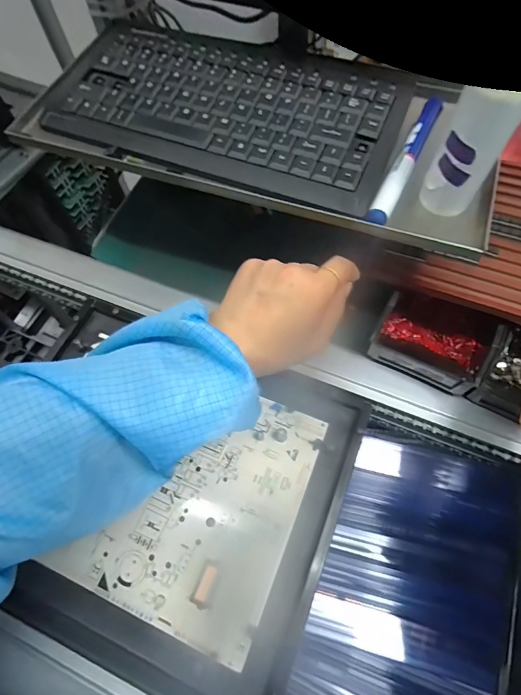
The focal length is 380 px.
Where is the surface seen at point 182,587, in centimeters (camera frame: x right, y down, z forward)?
(-6.5, 20.0, 32.1)

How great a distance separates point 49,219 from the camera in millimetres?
754

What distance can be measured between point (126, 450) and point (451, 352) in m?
0.319

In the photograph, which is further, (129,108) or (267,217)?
(267,217)

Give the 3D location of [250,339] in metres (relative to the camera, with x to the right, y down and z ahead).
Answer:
(-0.007, -0.005, 0.269)

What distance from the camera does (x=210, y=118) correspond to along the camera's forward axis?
0.328 metres

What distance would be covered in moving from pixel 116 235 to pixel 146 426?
337 mm

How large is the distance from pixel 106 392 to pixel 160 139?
0.735ft

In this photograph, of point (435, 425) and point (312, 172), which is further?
point (435, 425)

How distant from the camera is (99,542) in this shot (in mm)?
336

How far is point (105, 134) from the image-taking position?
33.1cm

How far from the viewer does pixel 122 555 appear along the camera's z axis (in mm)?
331

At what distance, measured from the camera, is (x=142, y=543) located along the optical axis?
0.336m

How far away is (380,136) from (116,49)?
0.265 m

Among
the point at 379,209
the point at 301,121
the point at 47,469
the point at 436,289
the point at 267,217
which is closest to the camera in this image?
the point at 47,469

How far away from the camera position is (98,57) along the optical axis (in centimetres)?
36.6

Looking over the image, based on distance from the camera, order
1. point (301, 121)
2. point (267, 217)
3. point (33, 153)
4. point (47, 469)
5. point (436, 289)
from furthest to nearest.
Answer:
point (33, 153) > point (267, 217) > point (436, 289) > point (301, 121) > point (47, 469)

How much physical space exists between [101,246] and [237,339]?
0.972 feet

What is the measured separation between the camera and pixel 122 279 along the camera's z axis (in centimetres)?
50.3

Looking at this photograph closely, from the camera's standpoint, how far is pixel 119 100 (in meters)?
0.342

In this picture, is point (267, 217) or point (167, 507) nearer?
point (167, 507)

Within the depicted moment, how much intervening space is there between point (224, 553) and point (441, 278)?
31.5 centimetres

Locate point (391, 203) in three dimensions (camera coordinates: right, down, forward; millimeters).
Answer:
(97, -107, 286)
